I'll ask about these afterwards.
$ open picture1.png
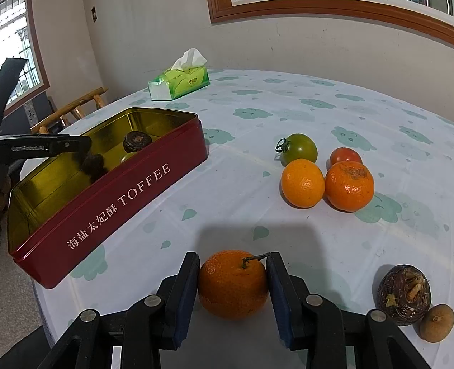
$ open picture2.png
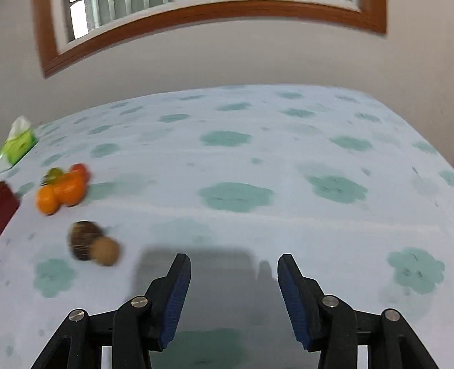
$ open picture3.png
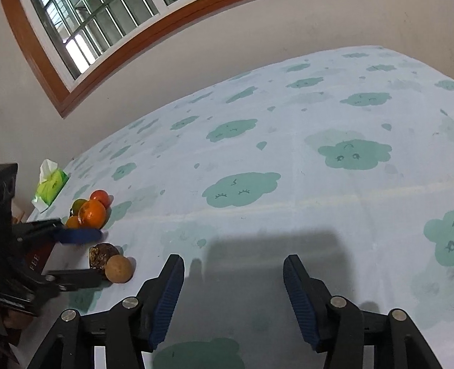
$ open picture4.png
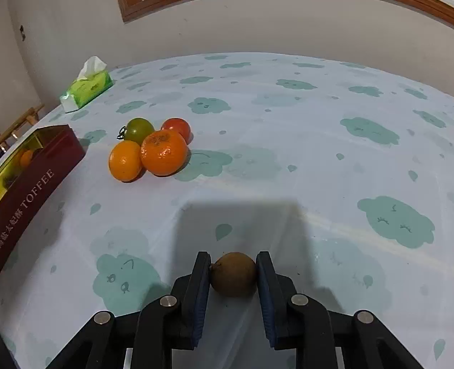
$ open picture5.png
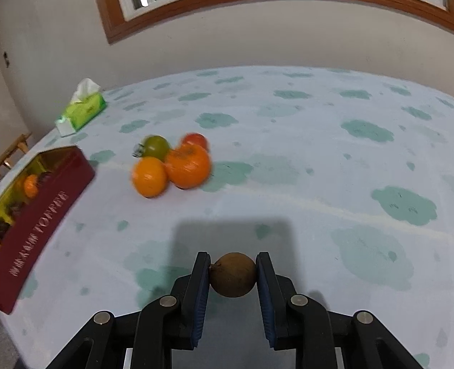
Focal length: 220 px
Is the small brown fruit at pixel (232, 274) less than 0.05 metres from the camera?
No.
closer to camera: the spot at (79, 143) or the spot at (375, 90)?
The spot at (375, 90).
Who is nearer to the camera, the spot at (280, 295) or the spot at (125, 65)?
The spot at (280, 295).
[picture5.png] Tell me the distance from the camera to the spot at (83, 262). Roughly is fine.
0.16 metres.
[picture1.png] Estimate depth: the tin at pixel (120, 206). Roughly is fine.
0.18 metres.
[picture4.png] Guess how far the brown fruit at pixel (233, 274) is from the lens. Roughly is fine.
0.10 metres.
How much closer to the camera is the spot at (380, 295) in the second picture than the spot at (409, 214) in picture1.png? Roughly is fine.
0.03 metres.
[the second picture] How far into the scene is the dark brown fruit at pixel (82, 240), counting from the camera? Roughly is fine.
0.16 metres.
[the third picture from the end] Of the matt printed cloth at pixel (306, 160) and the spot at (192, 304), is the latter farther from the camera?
No.
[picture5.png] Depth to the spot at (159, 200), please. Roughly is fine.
0.20 metres.
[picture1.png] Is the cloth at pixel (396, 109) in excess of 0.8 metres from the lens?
No.
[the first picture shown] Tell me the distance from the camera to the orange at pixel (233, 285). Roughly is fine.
0.10 metres.
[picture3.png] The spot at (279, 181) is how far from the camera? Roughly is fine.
0.18 metres.
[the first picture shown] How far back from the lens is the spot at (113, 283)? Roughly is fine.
0.14 metres.
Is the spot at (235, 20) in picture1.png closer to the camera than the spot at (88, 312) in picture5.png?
No.
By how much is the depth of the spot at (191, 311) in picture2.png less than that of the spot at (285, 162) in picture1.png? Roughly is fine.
0.08 metres.
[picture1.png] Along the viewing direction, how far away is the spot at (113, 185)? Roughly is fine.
0.17 metres.
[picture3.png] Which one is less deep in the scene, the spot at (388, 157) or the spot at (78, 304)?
The spot at (388, 157).
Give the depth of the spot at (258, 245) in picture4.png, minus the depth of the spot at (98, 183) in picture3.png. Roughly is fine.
-0.26 metres.
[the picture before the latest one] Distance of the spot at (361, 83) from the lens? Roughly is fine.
0.31 metres.
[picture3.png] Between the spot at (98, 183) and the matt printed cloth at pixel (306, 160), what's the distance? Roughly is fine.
0.38 metres.
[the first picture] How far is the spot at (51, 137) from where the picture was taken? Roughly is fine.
0.17 metres.
